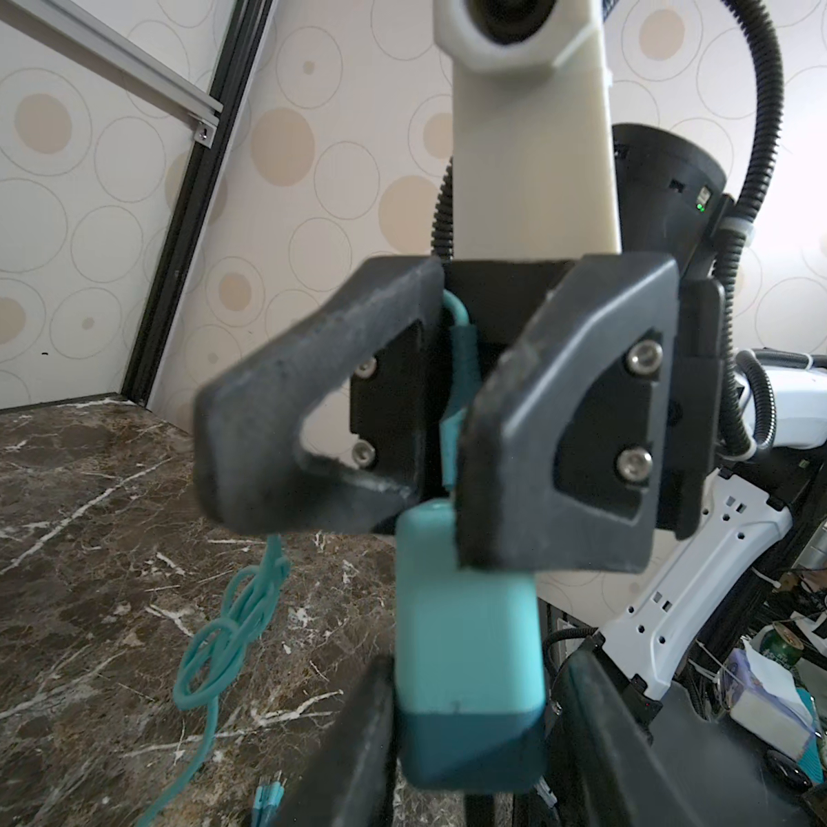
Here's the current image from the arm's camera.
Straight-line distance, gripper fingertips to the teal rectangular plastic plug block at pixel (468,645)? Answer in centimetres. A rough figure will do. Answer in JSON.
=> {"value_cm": 2}
